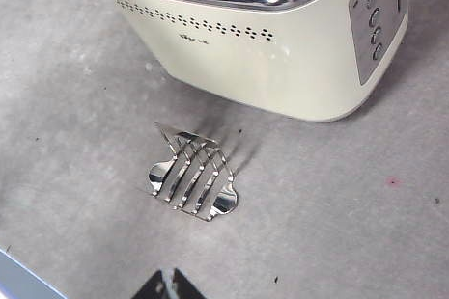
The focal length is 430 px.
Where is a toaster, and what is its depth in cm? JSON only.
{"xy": [276, 54], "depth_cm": 33.5}
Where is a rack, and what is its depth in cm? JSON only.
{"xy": [191, 174], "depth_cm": 47.7}
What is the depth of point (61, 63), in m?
0.65
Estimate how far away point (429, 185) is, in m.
0.37
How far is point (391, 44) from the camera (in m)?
0.38
